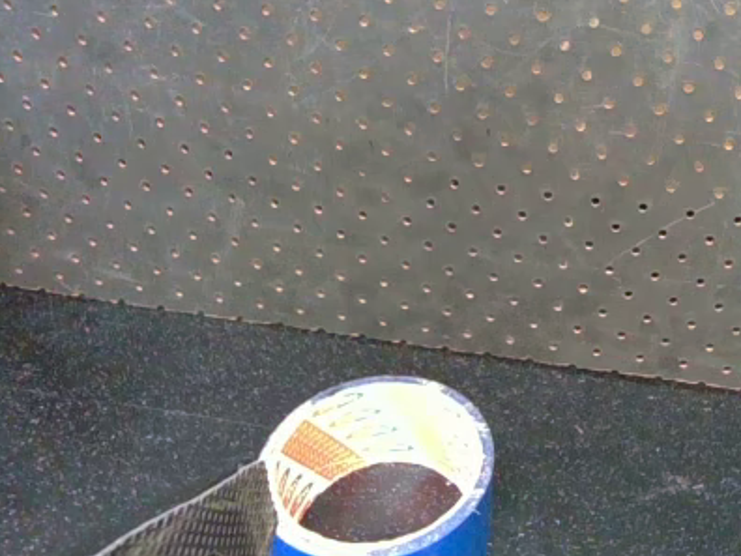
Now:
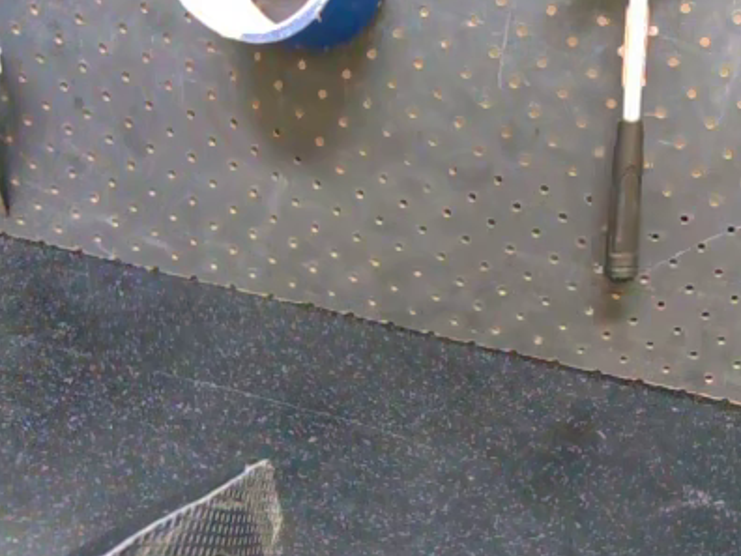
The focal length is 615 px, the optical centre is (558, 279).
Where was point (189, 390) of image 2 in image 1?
[160, 420]
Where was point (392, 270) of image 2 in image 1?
[358, 283]
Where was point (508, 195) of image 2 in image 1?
[465, 198]
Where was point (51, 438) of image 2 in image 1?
[18, 481]
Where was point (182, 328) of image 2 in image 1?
[150, 359]
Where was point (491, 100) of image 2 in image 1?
[439, 104]
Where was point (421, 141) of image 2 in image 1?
[374, 151]
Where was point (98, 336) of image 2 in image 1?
[64, 374]
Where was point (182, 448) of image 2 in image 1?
[154, 479]
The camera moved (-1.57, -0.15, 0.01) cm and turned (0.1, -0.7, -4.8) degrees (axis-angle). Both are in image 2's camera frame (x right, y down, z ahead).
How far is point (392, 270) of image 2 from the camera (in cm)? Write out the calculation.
Match in image 1: (358, 283)
Lens distortion: small
Corrected for the turn = (358, 283) rotated by (-0.1, 0.7, 4.8) degrees = (367, 268)
Shift in x = 367 - 392 = -25 px
Pixels from centre = 367 - 558 = -191 px
Depth = (focal length · move right - pixels from centre · move ahead) / shift = (615 · (-1.57) - (-191) · 0.01) / (-25) = (-965.55 - (-1.91)) / (-25) = -963.64 / (-25) = 38.5 cm
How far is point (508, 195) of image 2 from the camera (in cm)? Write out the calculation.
Match in image 1: (465, 198)
Lens distortion: small
Corrected for the turn = (465, 198) rotated by (-0.1, 0.7, 4.8) degrees = (480, 192)
Shift in x = 480 - 508 = -28 px
Pixels from centre = 480 - 558 = -78 px
Depth = (focal length · move right - pixels from centre · move ahead) / shift = (615 · (-1.57) - (-78) · 0.01) / (-28) = (-965.55 - (-0.78)) / (-28) = -964.77 / (-28) = 34.5 cm
